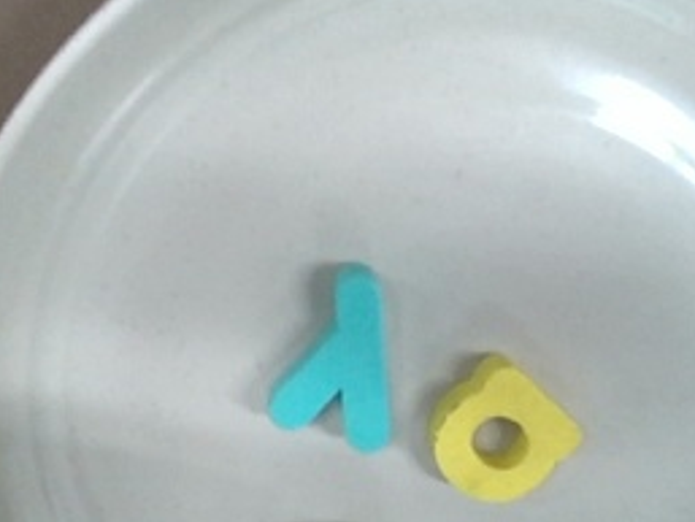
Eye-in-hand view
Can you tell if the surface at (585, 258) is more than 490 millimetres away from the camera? Nope
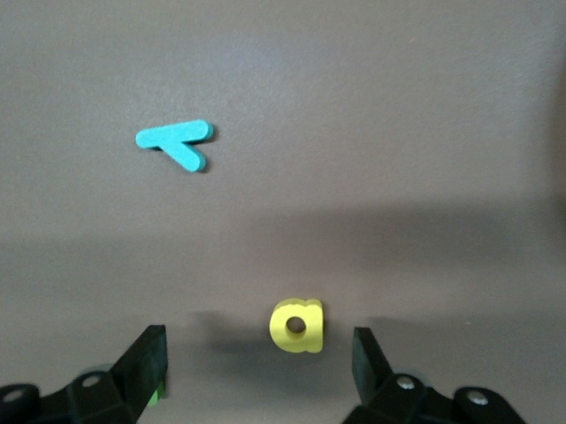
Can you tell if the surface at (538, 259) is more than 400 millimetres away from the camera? Nope
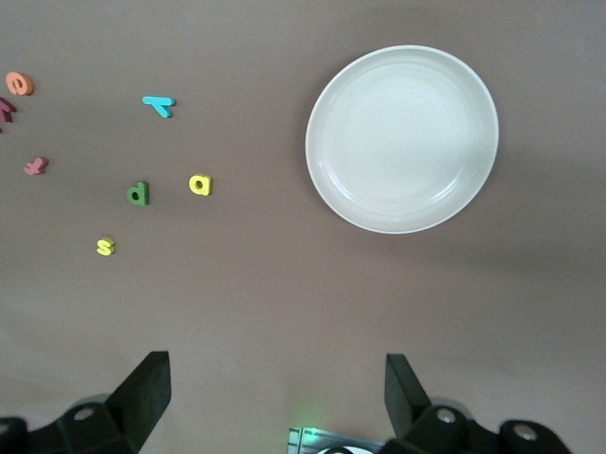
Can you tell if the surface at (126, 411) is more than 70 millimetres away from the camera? Yep
